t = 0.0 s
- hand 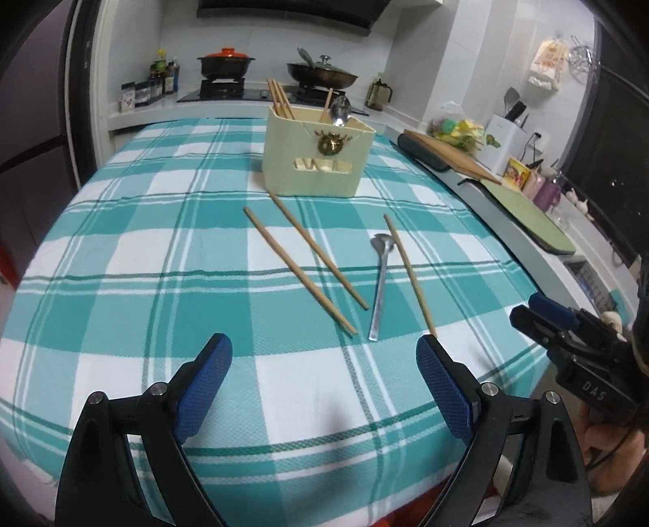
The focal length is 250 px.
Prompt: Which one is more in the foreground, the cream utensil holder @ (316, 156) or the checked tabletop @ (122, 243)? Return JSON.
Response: {"answer": "checked tabletop"}

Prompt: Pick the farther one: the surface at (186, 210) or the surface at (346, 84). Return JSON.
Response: {"answer": "surface at (346, 84)"}

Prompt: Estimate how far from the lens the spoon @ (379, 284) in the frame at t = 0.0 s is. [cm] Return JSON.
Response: {"answer_cm": 27.6}

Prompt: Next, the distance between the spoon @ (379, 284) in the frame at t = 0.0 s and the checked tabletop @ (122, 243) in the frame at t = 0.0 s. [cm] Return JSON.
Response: {"answer_cm": 32.1}

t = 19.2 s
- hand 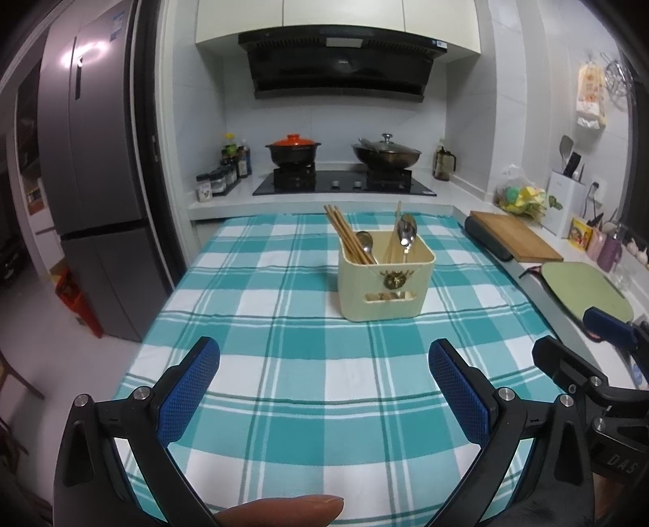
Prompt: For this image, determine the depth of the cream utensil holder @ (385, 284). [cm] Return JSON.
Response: {"answer_cm": 40.3}

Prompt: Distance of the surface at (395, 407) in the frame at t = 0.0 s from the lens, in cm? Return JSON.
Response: {"answer_cm": 18.0}

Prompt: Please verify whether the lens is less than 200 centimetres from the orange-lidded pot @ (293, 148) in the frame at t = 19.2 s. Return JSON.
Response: {"answer": true}

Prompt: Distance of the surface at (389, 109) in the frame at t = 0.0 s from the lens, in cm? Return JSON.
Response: {"answer_cm": 111.5}

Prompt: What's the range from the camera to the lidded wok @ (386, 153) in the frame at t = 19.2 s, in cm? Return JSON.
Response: {"answer_cm": 92.5}

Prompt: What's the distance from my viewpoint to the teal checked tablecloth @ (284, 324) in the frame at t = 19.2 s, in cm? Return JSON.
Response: {"answer_cm": 44.4}

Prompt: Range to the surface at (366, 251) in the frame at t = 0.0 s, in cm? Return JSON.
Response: {"answer_cm": 32.4}

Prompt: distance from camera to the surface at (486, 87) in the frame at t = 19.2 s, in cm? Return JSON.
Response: {"answer_cm": 70.2}

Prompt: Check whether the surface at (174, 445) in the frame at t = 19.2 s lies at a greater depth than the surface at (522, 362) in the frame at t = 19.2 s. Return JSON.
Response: {"answer": false}

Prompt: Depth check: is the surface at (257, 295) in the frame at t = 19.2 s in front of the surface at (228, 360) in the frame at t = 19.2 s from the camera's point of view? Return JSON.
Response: {"answer": false}

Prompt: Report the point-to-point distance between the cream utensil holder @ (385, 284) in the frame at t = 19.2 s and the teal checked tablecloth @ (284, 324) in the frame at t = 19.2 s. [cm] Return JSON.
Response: {"answer_cm": 19.4}

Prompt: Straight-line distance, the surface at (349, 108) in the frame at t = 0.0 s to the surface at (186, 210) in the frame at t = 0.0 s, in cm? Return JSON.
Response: {"answer_cm": 33.7}

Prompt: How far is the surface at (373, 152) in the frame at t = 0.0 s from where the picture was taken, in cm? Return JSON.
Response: {"answer_cm": 66.1}

